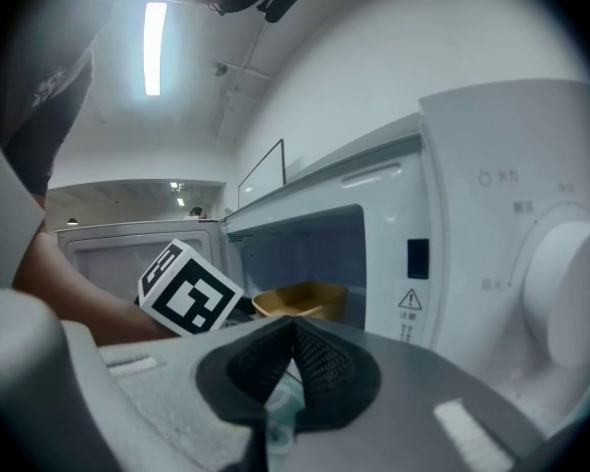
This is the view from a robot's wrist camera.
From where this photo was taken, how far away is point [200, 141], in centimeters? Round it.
about 244 cm
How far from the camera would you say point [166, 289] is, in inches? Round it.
about 4 in
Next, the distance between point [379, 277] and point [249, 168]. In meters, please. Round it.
about 2.40 m
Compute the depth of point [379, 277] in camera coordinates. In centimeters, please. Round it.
about 9 cm
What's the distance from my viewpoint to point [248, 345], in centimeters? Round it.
about 6 cm
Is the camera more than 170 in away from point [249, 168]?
no
